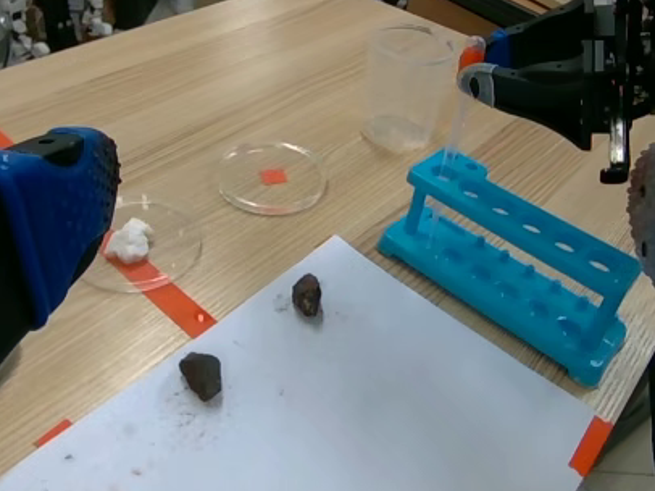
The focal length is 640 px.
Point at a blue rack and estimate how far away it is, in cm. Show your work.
Pixel: (581, 333)
Edge pixels: (412, 202), (624, 331)
Size in pixels = √((624 − 412)² + (331 − 202)²) = 248 px
Physical size ≈ 15.6 cm
Depth = focal length × physical size / size in pixels = 640 × 15.6 / 248 = 40.3 cm
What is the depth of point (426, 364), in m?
0.382
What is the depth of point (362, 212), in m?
0.494
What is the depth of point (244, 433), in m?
0.335
